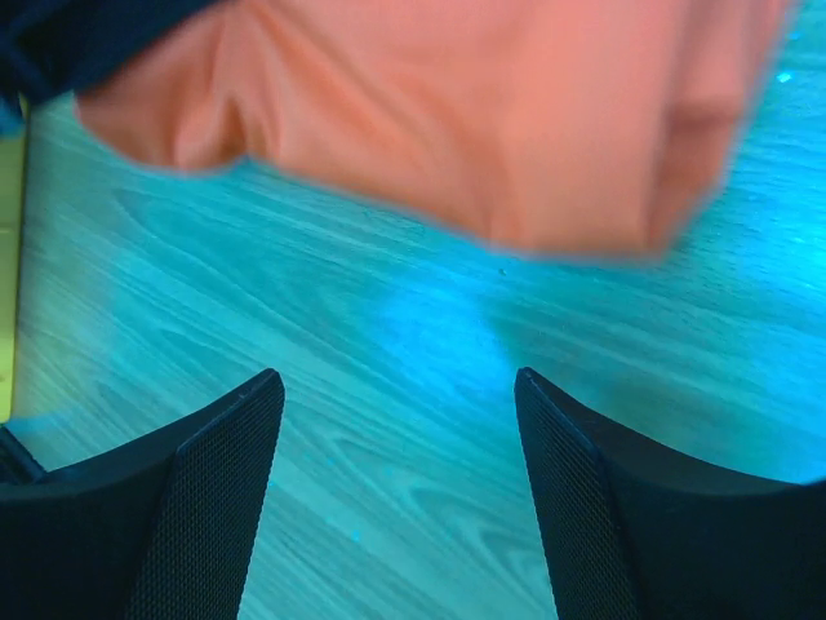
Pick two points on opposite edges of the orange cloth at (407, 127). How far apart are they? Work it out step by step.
Actual span ~ 24.0 cm
Edge pixels: (88, 127), (738, 127)
Span in pixels = 738 - 88 = 650 px
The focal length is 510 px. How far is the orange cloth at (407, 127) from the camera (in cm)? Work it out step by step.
Distance = focal length * actual span / span in pixels = 510 * 24.0 / 650 = 18.8 cm
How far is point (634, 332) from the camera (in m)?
0.172
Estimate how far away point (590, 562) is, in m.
0.087
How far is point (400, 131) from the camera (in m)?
0.179
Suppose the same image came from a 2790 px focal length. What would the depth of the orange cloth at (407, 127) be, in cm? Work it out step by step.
Distance = focal length * actual span / span in pixels = 2790 * 24.0 / 650 = 103.0 cm
